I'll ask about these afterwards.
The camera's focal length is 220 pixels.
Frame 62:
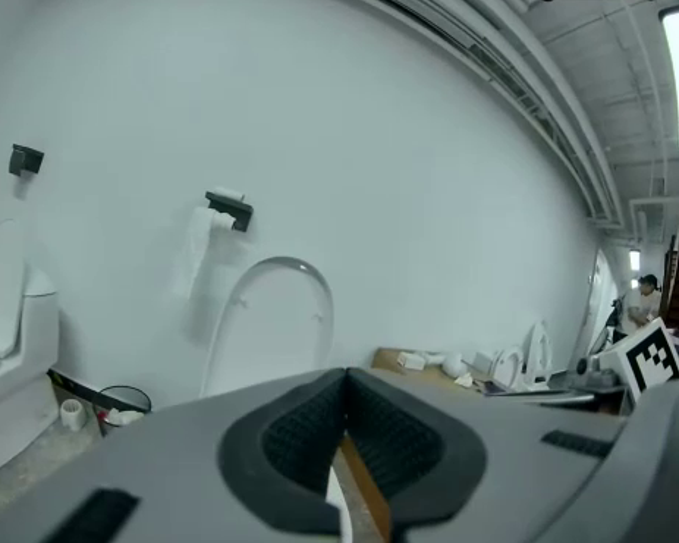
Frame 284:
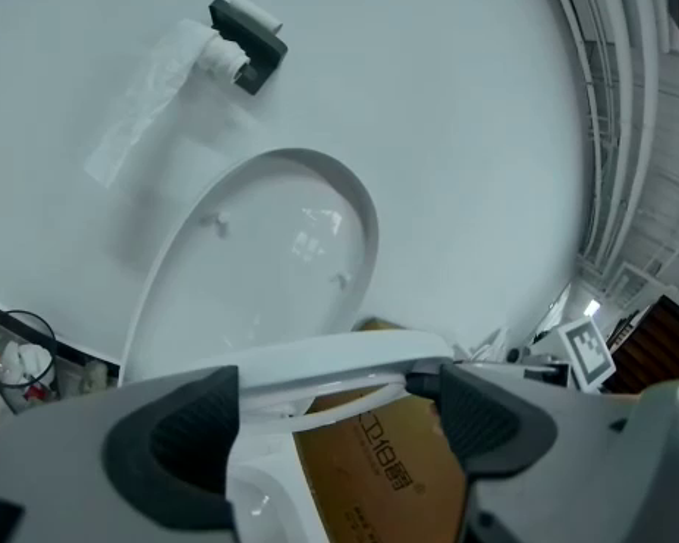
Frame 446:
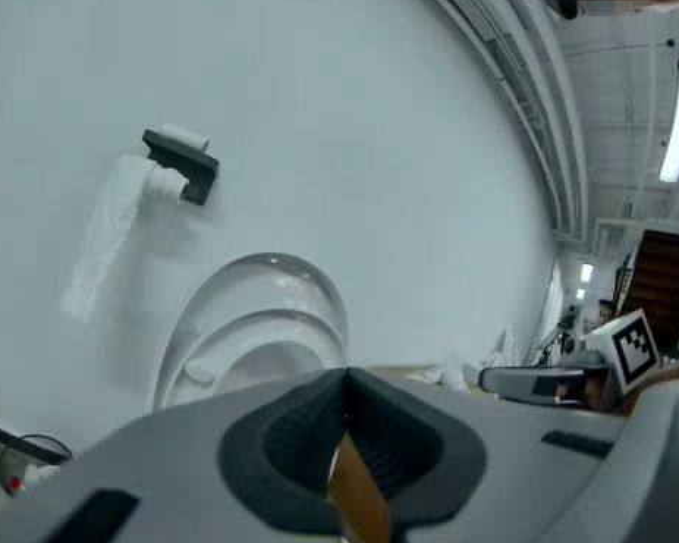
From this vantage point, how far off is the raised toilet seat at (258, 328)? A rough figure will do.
Depth: 0.31 m.
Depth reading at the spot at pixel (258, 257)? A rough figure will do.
Close to 0.36 m.
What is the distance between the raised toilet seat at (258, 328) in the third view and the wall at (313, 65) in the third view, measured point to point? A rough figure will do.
0.73 m or so.
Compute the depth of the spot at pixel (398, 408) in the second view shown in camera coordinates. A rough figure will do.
Approximately 0.62 m.
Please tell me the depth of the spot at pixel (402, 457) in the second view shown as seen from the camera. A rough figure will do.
Approximately 0.54 m.
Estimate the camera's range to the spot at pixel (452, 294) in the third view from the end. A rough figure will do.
Maybe 1.18 m.
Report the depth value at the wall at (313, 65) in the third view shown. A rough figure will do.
It's 0.51 m away.
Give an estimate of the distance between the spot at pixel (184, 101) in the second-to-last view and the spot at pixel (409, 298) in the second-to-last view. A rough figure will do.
approx 0.97 m
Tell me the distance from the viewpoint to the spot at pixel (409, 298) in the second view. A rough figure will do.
The camera is 0.92 m from the spot at pixel (409, 298) in the second view.
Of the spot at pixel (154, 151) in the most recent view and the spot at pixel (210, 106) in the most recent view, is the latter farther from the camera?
yes
